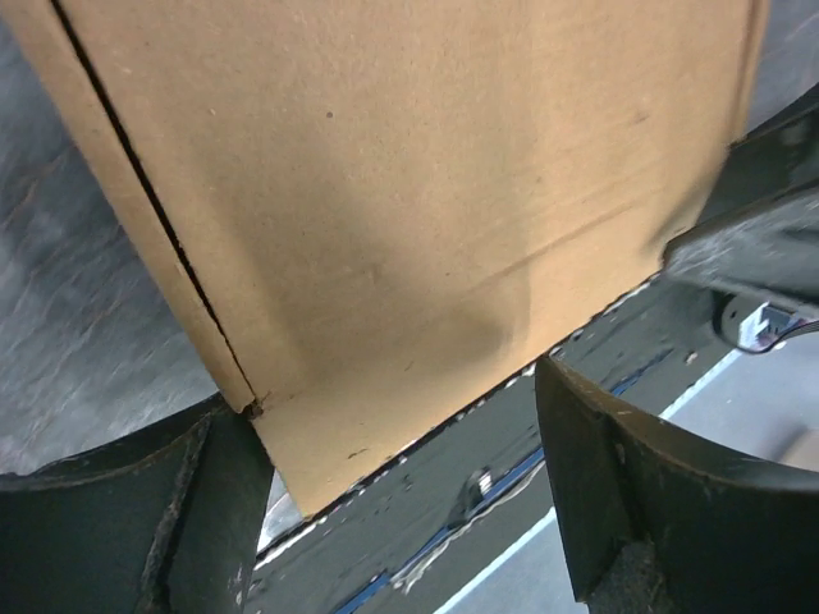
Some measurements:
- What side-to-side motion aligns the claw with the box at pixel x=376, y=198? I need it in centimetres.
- 0.6 centimeters left
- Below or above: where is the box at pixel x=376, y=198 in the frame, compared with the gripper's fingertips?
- above
